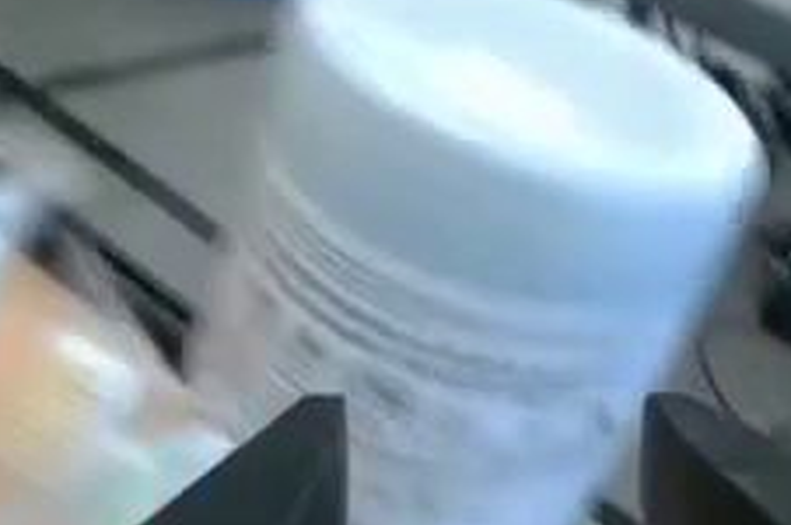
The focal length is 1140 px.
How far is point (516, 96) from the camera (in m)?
0.221
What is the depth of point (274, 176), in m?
0.232
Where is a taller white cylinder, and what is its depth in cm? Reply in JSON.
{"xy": [512, 169], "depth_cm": 20.0}
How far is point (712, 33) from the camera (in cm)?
248.2
